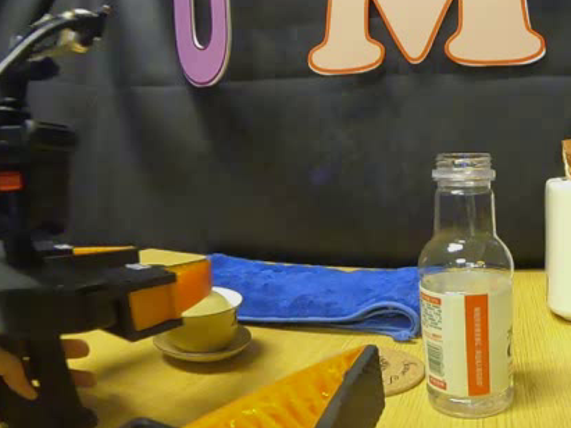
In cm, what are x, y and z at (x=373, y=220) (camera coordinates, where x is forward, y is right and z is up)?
(67.4, 13.5, -1.1)

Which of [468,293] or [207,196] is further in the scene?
[207,196]

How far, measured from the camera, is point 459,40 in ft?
1.76

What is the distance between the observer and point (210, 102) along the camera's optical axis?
2.495 feet

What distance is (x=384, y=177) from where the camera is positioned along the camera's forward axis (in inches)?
25.25

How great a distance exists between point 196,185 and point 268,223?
6.46 inches

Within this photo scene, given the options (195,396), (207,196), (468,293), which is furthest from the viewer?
(207,196)

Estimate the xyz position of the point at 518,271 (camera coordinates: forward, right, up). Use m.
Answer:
(0.589, 0.338, -0.106)

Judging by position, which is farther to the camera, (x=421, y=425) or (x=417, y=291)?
(x=417, y=291)

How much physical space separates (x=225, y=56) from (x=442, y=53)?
0.36 metres

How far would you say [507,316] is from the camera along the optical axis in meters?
0.23

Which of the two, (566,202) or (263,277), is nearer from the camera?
(566,202)

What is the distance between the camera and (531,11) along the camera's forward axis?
1.583ft

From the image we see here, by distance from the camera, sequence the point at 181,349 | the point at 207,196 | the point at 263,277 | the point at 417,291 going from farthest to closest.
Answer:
the point at 207,196
the point at 263,277
the point at 417,291
the point at 181,349

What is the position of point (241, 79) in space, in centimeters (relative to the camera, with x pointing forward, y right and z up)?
(71.5, -8.7, 24.1)

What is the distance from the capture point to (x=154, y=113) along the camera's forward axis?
813 mm

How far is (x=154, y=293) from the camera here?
27.3 cm

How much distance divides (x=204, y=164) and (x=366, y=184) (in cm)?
31.1

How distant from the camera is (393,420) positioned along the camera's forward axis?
26.7cm

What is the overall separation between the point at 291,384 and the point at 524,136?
545 millimetres

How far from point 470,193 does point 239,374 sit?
262 mm

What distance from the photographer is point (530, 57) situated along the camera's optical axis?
1.630 feet

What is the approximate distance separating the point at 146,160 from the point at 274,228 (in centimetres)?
29.4
